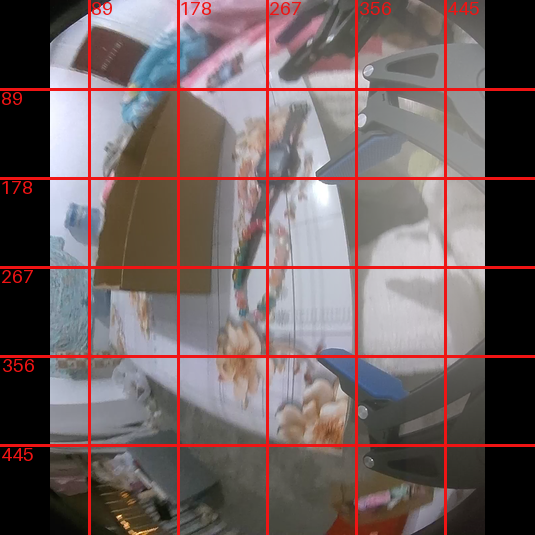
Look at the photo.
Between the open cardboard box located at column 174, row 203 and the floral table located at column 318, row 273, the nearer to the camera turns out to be the floral table.
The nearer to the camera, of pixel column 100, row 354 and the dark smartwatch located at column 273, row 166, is the dark smartwatch located at column 273, row 166.
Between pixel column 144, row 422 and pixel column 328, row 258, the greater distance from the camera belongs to pixel column 144, row 422.
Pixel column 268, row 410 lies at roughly 17.4 cm from the camera.
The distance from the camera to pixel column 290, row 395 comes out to 16.4 cm.
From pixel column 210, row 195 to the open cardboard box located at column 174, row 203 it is 6.1 cm.
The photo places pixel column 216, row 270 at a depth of 24.5 cm.
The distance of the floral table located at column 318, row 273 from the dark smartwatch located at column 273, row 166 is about 11.8 cm.
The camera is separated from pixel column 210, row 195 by 25.4 cm.
